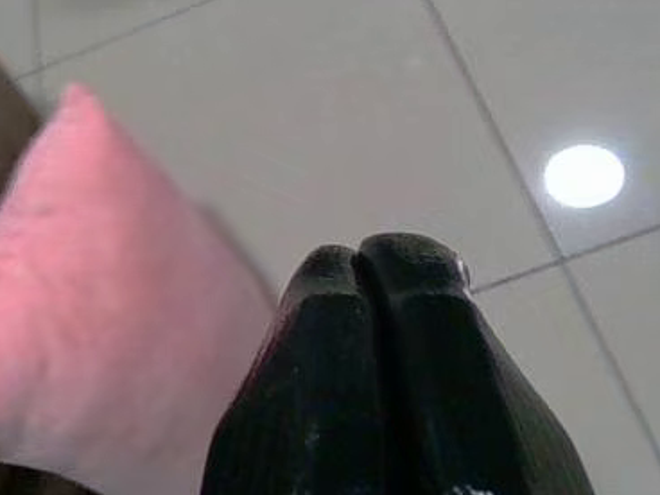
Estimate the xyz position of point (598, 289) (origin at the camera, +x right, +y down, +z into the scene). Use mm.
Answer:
(260, 41, 727)

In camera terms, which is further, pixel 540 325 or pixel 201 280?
pixel 540 325

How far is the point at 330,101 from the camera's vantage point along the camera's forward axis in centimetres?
89.7

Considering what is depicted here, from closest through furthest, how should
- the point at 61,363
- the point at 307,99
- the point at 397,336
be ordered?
the point at 397,336 < the point at 61,363 < the point at 307,99

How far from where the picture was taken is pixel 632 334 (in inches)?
27.58

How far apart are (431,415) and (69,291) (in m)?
0.430

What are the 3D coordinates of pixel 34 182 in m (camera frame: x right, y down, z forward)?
(-0.201, -0.044, 0.492)

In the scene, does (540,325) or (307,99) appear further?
(307,99)

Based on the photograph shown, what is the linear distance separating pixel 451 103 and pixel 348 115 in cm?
12.2

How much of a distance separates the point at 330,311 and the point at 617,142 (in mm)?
791

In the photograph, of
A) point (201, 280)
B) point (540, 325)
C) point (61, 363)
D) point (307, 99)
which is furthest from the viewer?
point (307, 99)

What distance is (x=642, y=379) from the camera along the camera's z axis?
26.80 inches

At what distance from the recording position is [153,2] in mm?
1059

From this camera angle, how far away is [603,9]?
2.830ft

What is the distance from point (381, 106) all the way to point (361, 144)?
0.184ft

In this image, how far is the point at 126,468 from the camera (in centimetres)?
50.0

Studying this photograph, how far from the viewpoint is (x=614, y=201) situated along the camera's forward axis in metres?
0.764

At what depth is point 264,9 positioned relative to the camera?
0.992m

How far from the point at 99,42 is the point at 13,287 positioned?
698 mm

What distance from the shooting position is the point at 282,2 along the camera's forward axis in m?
0.992

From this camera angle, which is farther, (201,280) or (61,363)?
(201,280)

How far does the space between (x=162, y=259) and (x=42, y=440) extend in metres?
0.140

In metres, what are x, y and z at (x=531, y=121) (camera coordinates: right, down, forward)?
(0.225, -0.142, 0.825)
